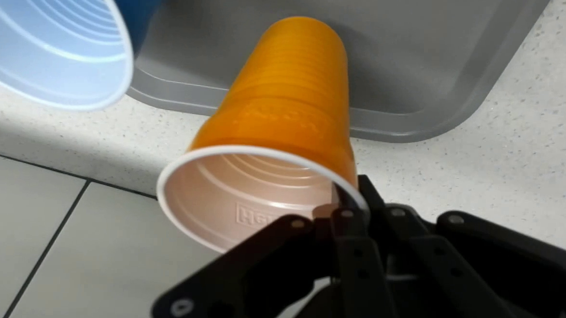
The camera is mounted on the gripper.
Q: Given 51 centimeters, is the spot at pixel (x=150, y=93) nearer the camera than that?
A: Yes.
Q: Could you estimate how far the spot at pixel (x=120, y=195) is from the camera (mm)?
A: 434 millimeters.
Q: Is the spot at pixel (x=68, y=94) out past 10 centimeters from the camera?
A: Yes.
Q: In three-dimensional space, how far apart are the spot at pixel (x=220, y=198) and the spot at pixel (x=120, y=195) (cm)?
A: 29.6 centimeters.
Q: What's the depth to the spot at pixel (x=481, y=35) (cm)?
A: 24.0 centimeters.
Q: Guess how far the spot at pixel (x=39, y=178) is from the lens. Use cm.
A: 41.6 centimeters.
